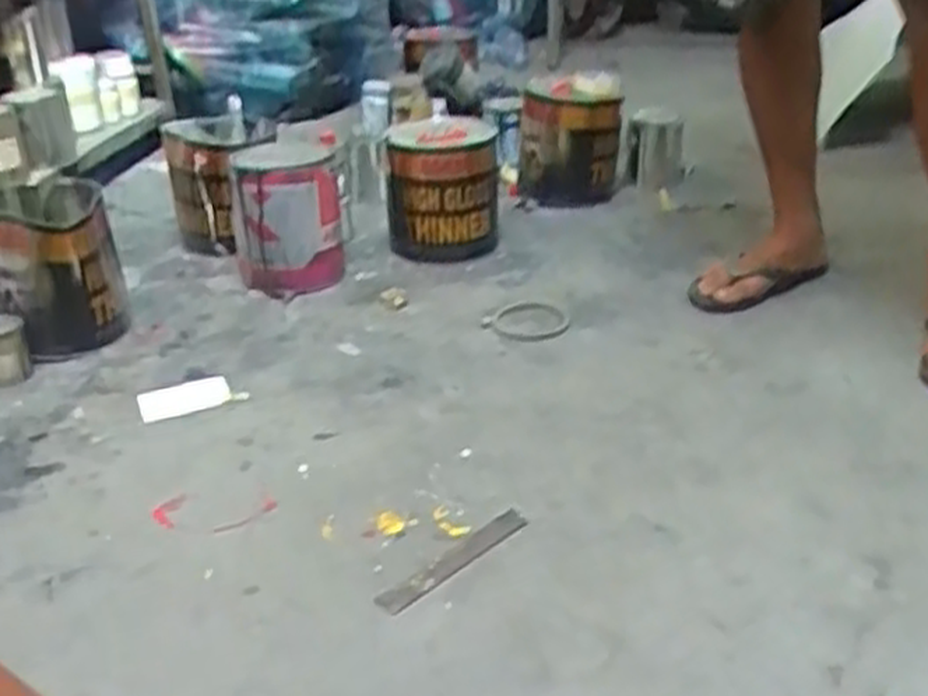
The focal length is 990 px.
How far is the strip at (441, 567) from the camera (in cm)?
93.9
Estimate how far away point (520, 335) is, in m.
1.39
